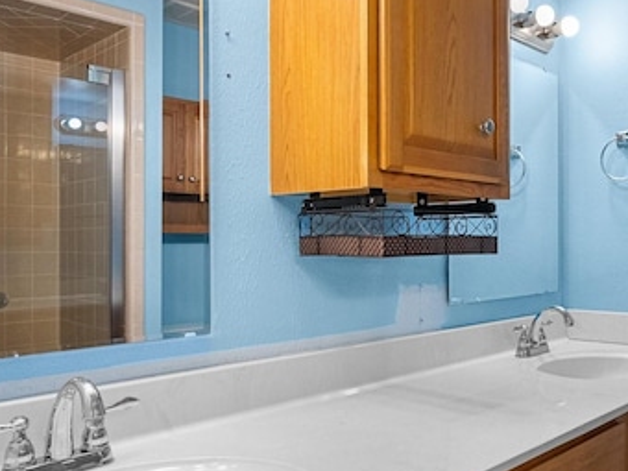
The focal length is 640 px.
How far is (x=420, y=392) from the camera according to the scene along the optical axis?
1.43 meters

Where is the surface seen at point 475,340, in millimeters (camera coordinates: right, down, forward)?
(473, 308, 1797)

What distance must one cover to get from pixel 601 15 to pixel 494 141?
1063mm

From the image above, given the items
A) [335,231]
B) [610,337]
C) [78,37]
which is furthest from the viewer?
[610,337]

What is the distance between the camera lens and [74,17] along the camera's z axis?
121 centimetres

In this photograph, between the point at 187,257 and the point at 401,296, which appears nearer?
the point at 187,257

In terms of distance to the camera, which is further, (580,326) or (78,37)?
(580,326)

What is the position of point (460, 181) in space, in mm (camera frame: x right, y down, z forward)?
(322, -117, 1362)

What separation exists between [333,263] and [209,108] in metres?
0.44

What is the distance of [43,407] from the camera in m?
1.09

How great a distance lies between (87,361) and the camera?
3.90ft

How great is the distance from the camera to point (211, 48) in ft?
4.41

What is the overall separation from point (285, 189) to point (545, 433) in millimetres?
710

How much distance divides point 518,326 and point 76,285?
1.31 metres

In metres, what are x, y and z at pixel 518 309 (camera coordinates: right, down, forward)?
(0.68, 0.25, 2.03)

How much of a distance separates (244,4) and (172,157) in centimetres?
37

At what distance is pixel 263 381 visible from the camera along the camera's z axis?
4.39 feet

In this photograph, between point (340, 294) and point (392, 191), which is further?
point (340, 294)

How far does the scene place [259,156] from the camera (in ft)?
4.59

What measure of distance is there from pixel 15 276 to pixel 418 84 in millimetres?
788

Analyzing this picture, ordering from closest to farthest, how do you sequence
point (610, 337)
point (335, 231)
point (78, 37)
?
point (78, 37) < point (335, 231) < point (610, 337)

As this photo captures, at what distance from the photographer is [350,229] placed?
1447 millimetres

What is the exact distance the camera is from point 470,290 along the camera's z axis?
186cm
